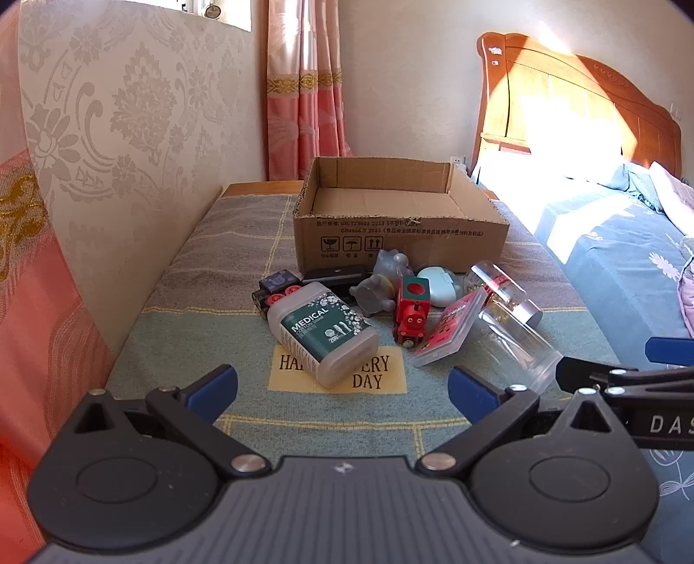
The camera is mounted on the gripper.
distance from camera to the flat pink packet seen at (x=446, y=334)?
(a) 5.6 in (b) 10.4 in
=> (b) 10.4 in
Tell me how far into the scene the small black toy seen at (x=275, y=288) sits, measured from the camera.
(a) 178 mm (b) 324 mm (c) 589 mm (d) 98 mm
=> (b) 324 mm
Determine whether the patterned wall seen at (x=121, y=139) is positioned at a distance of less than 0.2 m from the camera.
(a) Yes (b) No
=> (b) No
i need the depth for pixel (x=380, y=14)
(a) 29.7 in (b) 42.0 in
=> (b) 42.0 in
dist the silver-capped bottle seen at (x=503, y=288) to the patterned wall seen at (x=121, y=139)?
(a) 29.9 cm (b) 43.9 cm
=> (b) 43.9 cm
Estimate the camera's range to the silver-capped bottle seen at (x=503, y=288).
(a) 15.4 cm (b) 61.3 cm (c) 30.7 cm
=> (c) 30.7 cm
